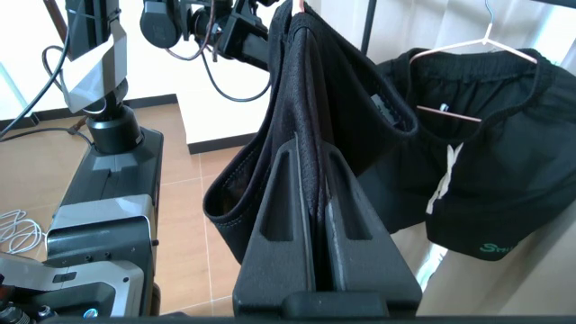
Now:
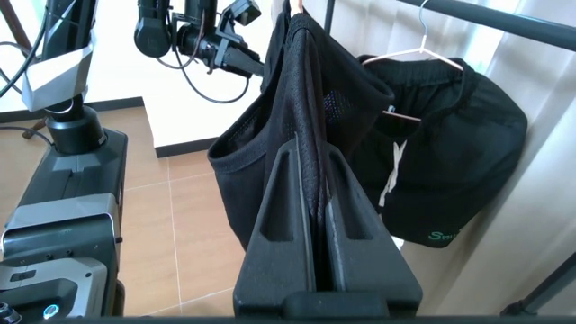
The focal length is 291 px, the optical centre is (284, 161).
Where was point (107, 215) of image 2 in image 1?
[144, 217]
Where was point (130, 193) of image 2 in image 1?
[165, 188]
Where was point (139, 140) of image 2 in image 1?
[174, 137]
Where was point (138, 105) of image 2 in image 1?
[172, 102]
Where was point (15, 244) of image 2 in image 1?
[58, 244]
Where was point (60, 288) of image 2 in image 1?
[99, 292]
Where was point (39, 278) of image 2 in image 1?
[79, 281]
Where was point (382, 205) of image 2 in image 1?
[429, 213]
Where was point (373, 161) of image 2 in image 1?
[422, 165]
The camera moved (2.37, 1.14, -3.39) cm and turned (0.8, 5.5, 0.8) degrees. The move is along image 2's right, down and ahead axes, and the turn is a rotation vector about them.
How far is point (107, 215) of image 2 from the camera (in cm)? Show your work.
Match in image 1: (144, 217)
Lens distortion: small
Without the rotation = (144, 217) rotated by (-0.8, -5.5, -0.8) degrees = (108, 227)
Parallax in y = 227 − 215 = 12 px
Pixels from centre = 227 − 161 = 66 px
Depth = (focal length × move down − pixels from centre × move ahead) ÷ parallax = (291 × 1.14 − 66 × (-3.39)) ÷ 12 = (331.74 − (-223.74)) ÷ 12 = 555.48 ÷ 12 = 46.3 cm
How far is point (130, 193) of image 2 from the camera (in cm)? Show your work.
Match in image 1: (165, 188)
Lens distortion: small
Without the rotation = (165, 188) rotated by (-0.8, -5.5, -0.8) degrees = (131, 195)
Parallax in y = 195 − 193 = 2 px, too small to triangulate
Depth by eye ≈ 164.7 cm
